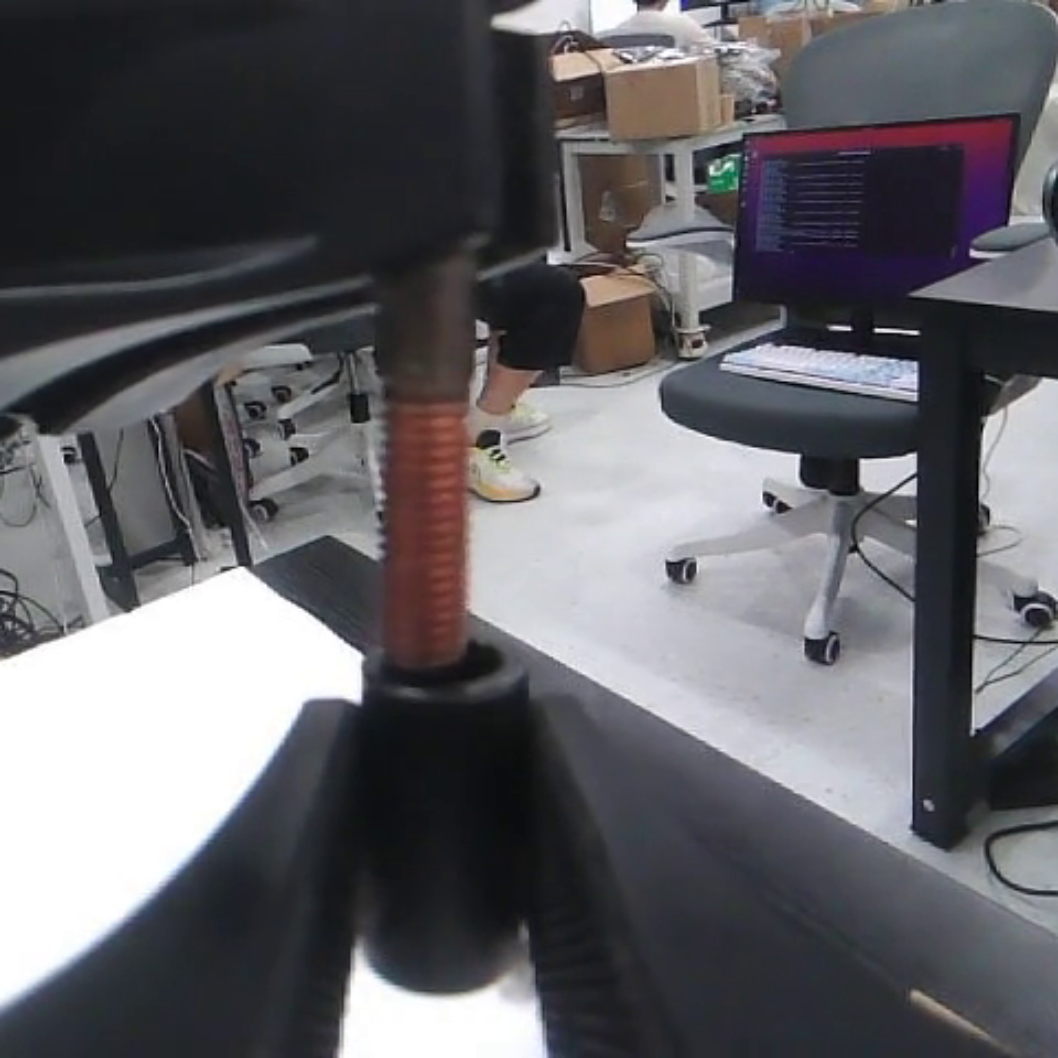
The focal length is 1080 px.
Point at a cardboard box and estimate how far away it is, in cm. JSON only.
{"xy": [580, 93], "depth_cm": 353.2}
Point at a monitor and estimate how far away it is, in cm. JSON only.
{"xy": [860, 214], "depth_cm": 189.0}
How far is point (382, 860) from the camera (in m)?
0.109
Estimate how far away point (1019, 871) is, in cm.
140.4
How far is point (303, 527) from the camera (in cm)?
260.9
